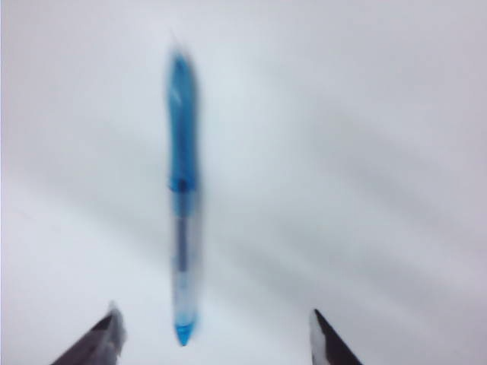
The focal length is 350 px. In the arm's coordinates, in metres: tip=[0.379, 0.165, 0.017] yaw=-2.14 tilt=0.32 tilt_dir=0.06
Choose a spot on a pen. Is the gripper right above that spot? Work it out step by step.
Pen: pixel (181, 87)
Going straight down, the gripper lands at: (257, 222)
Gap right in the picture ~ -0.032 m
Gap up in the picture ~ 0.059 m
Picture right, in the arm's axes = (cos(yaw), sin(yaw)) = (cos(-2.14), sin(-2.14)) = (-0.539, -0.842)
Picture up, in the arm's axes = (-sin(yaw), cos(yaw)) = (0.842, -0.539)
Move = gap right * picture right + gap up * picture up = -0.032 * (-0.539, -0.842) + 0.059 * (0.842, -0.539) = (0.067, -0.005) m
Target = tip + move = (0.379, 0.165) + (0.067, -0.005) = (0.446, 0.160) m
Distance to move = sqrt(0.067**2 + (-0.005)**2) = 0.067 m
Lined up (within 0.02 m)? 0.067 >= 0.02, so no
